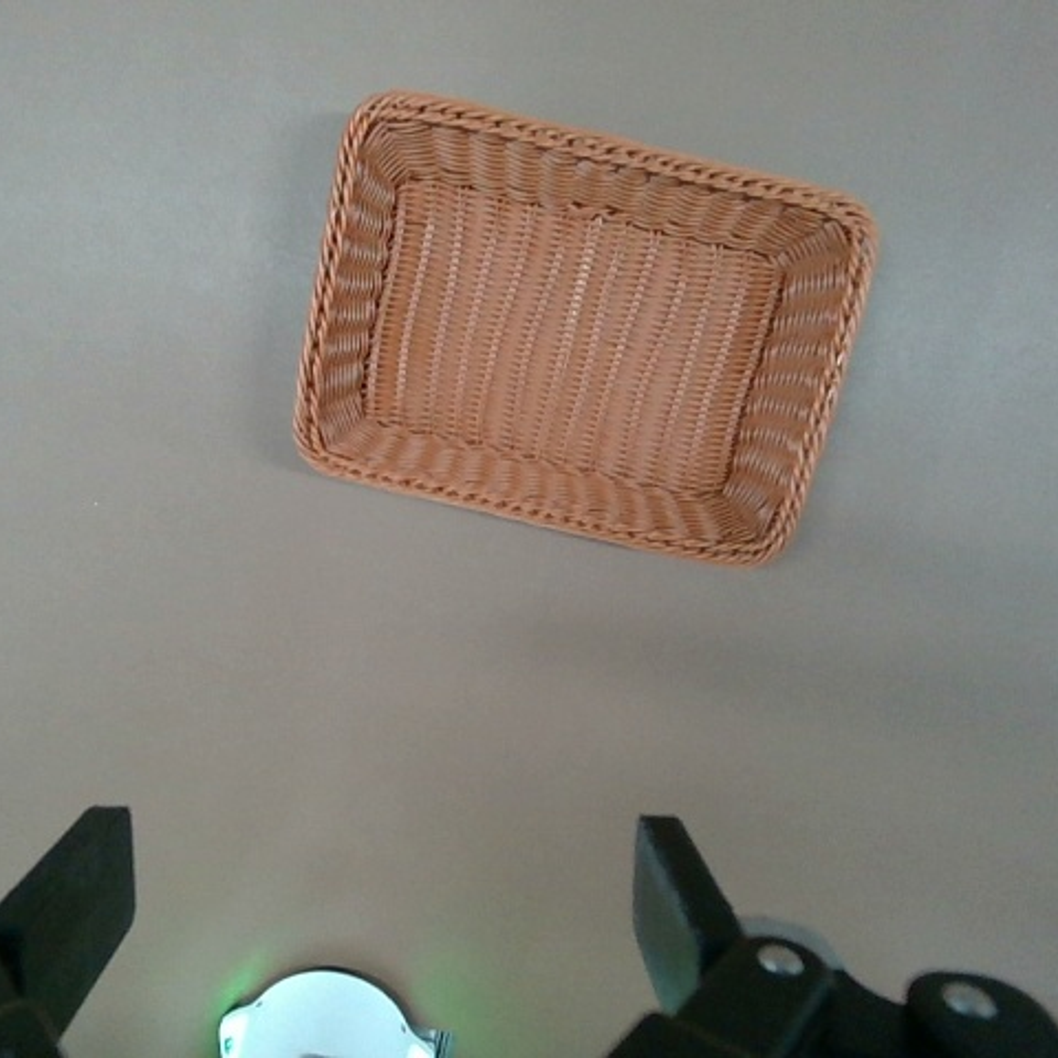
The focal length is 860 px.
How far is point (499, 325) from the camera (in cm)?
61.0
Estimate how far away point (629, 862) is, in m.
0.699
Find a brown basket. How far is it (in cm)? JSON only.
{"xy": [580, 331], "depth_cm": 60.9}
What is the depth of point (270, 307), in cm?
61.6
